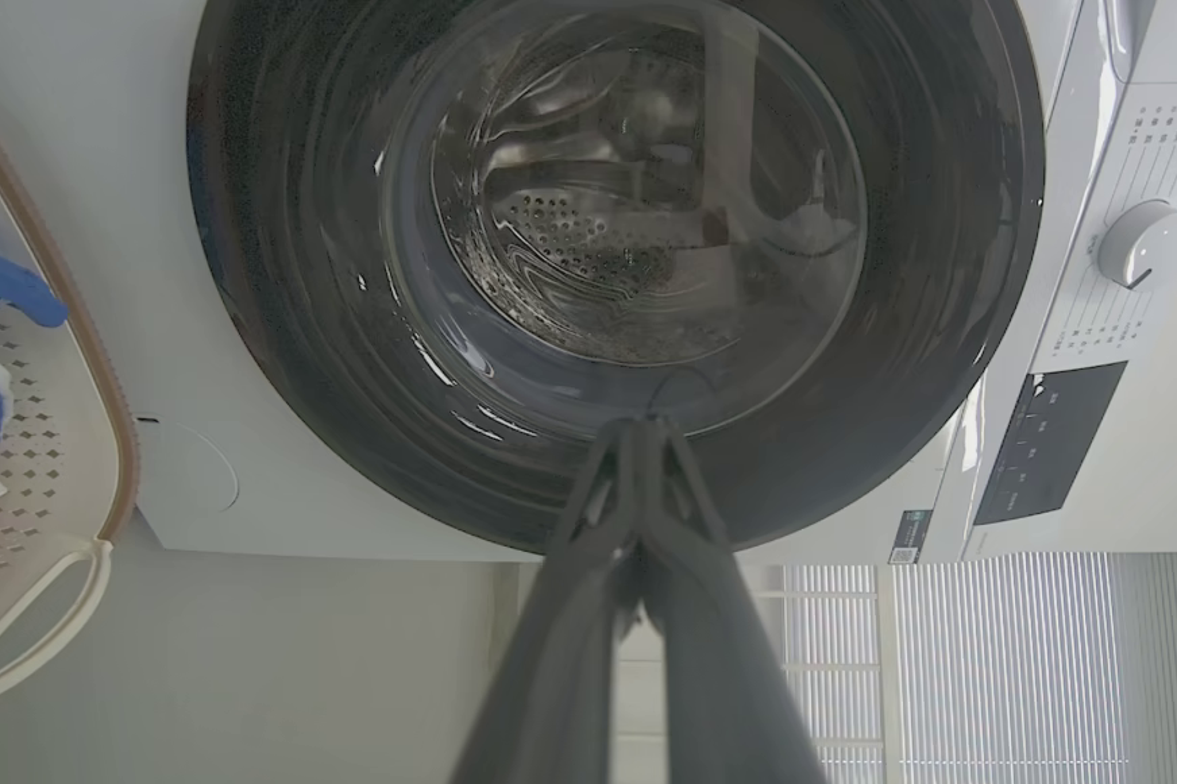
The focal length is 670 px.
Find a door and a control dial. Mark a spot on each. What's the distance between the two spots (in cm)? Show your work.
Door: pixel (269, 274), depth: about 40.4 cm
Control dial: pixel (1143, 243), depth: about 42.2 cm
Difference in the image plane: about 55.4 cm
Depth difference = 42.2 - 40.4 = 1.8 cm
Straight-line distance = sqrt(difference in the image plane^2 + depth difference^2) = sqrt(55.4^2 + 1.8^2) = 55.4 cm
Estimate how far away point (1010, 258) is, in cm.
38.6
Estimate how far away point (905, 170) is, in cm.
37.9
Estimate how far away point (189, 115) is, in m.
0.358
